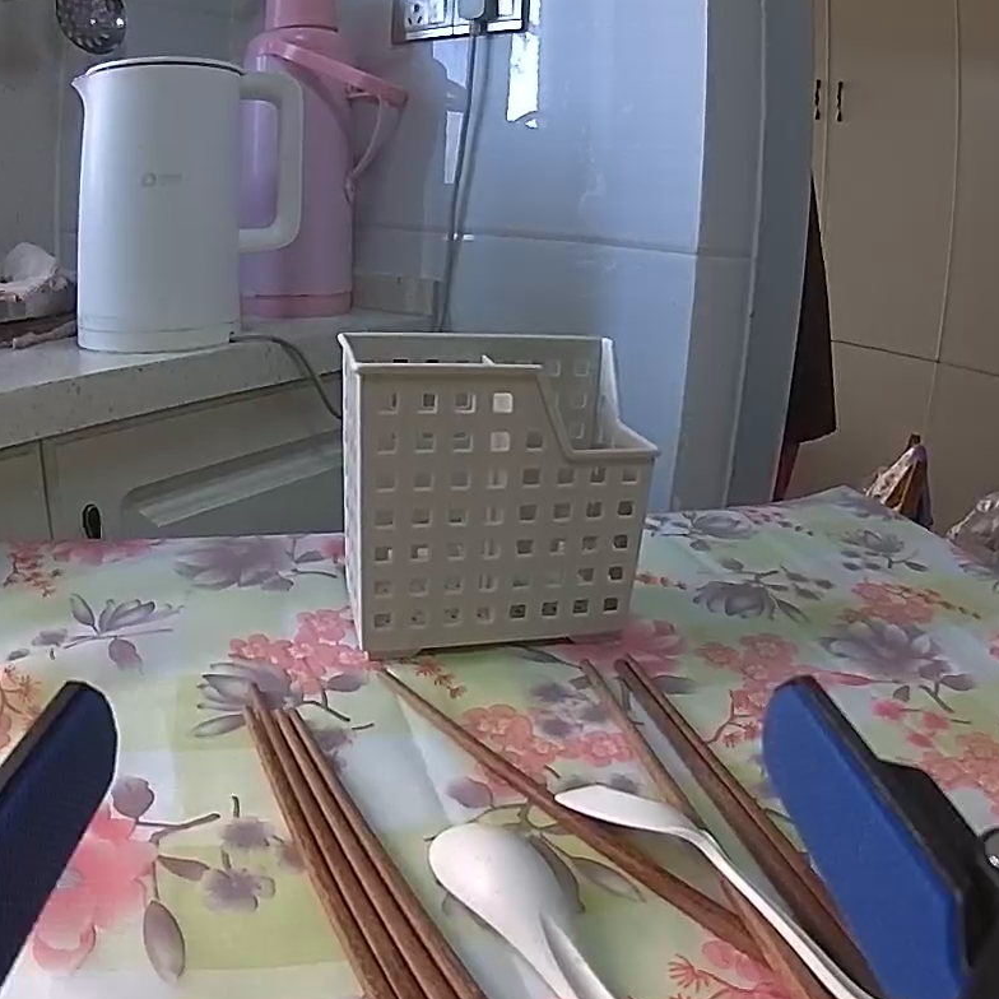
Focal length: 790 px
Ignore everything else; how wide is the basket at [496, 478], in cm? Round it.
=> 15
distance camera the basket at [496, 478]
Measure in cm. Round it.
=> 36
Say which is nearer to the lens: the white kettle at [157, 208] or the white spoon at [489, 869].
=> white spoon
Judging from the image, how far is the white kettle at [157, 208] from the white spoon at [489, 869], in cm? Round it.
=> 55
